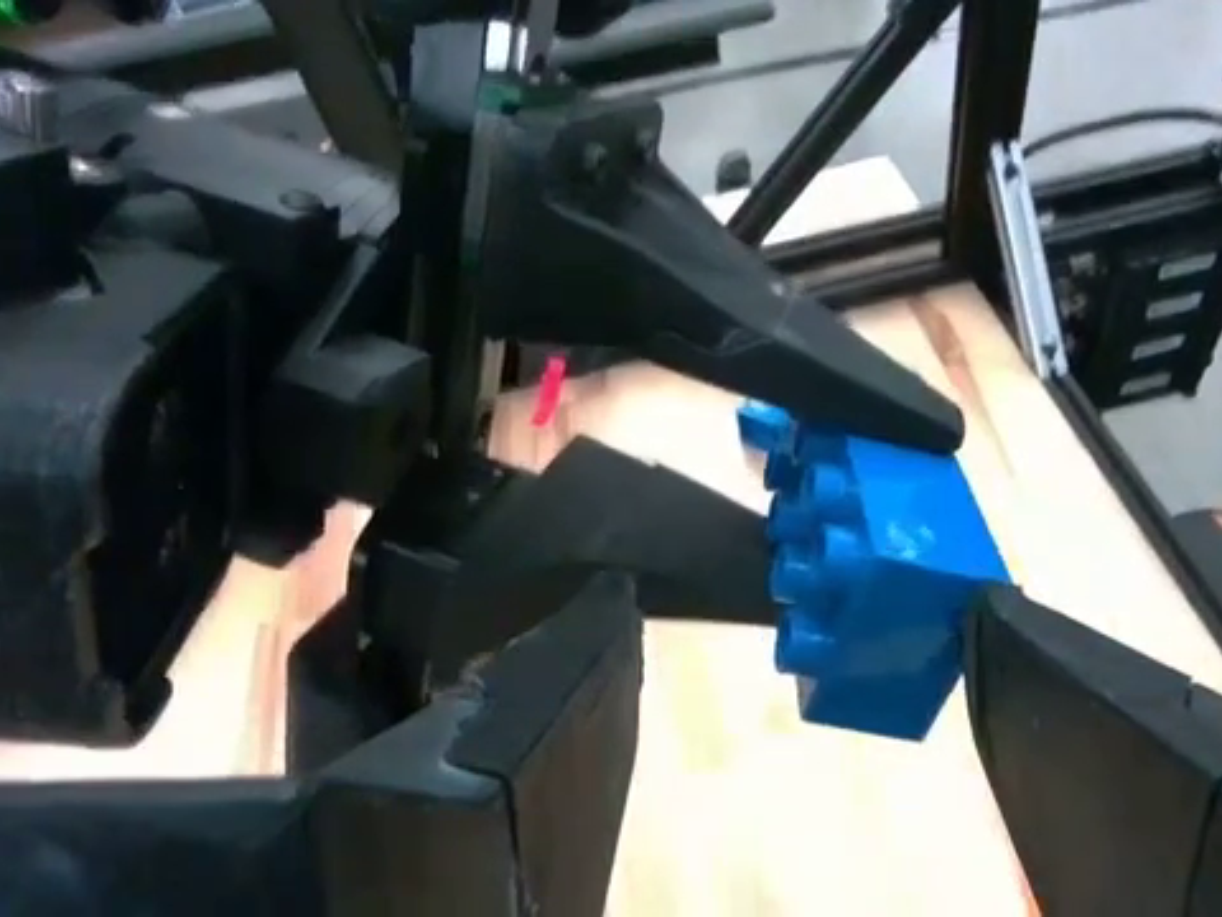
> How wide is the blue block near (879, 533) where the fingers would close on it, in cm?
3.1 cm
